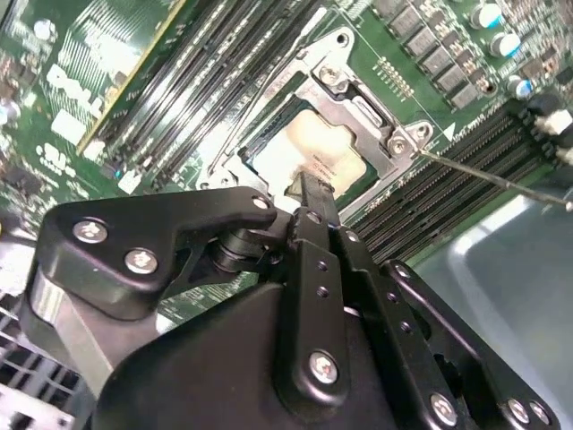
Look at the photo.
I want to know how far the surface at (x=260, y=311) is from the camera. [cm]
7.8 cm
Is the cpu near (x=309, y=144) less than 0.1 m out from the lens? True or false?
false
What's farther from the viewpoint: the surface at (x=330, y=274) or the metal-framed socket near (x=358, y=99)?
the metal-framed socket near (x=358, y=99)
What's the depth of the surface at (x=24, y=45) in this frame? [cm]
15.2 cm
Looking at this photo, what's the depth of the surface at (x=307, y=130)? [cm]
16.1 cm
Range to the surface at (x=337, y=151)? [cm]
16.6 cm
